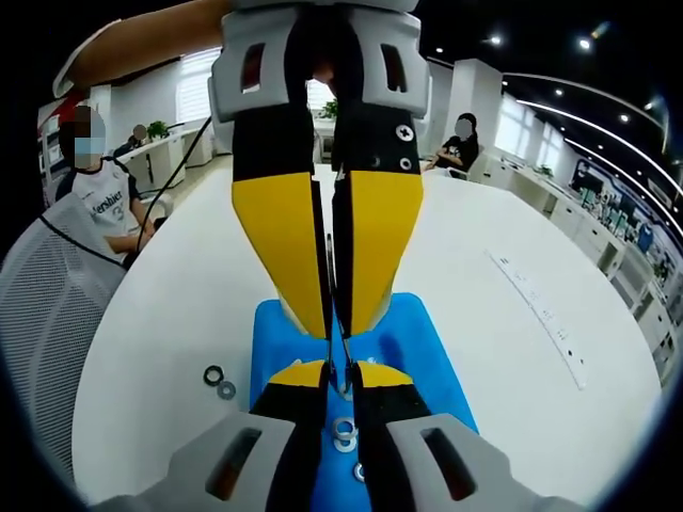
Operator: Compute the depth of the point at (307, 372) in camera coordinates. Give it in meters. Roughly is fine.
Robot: 0.09 m.
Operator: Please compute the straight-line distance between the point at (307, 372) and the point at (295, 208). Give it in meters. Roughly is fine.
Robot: 0.07 m.
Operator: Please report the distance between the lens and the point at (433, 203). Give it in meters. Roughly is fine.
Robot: 0.48 m.
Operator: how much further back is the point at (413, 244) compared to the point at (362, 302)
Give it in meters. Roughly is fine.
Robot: 0.26 m.
